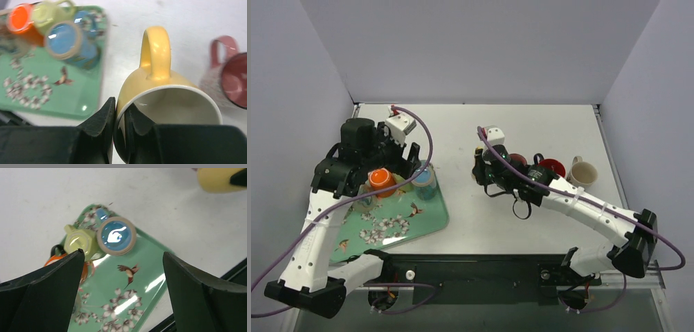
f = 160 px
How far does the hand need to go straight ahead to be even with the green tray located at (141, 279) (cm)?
~10 centimeters
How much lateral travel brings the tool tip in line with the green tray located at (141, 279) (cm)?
4 centimeters right
